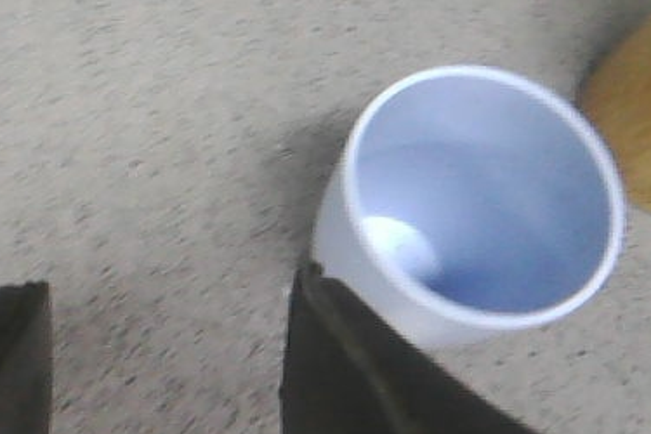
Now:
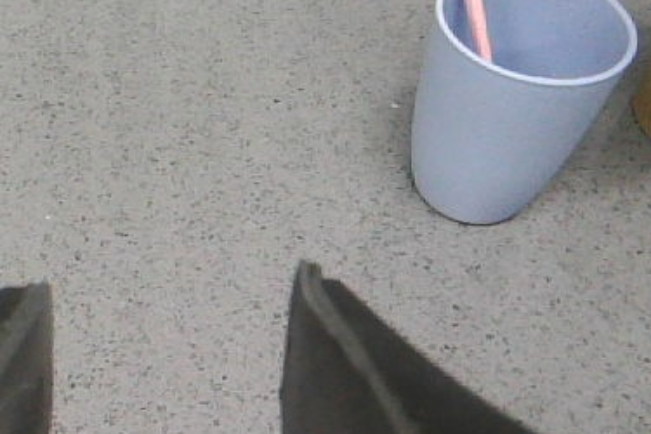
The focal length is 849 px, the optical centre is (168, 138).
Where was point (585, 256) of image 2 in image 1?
[516, 373]
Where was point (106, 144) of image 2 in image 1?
out of view
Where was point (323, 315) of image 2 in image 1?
on the gripper
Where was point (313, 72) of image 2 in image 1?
[179, 107]
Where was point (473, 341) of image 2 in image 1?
out of view
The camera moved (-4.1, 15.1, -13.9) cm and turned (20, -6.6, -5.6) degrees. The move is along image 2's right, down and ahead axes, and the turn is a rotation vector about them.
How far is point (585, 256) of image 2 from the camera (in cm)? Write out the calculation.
Match in image 1: (516, 373)
Lens distortion: small
Corrected for the turn = (516, 373) rotated by (-20, 6.6, 5.6) degrees = (674, 824)
Shift in y = 824 - 256 = 568 px
Pixels from centre = 824 - 138 = 686 px
Depth = (focal length * move down - pixels from centre * move ahead) / shift = (849 * 15.1 - 686 * (-13.9)) / 568 = (12819.9 - (-9535.4)) / 568 = 22355.3 / 568 = 39.4 cm
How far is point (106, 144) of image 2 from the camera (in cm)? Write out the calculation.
Match in image 1: out of view, so can't triangulate
Depth ~ 44.1 cm
